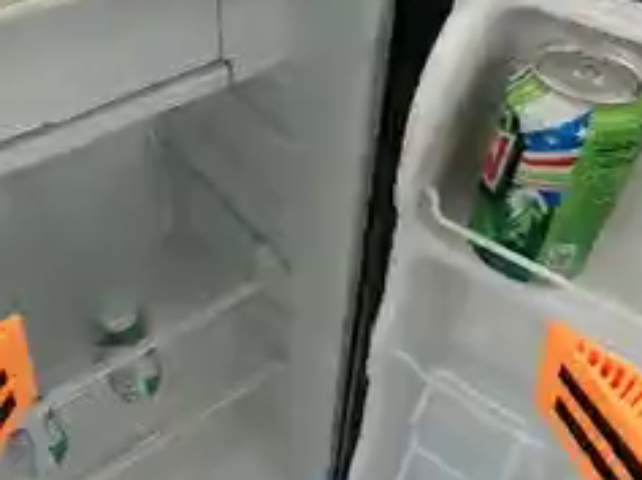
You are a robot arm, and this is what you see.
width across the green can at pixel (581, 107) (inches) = 2.5
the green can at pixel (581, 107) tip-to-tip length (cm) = 10.6
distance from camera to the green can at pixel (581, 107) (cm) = 27.4
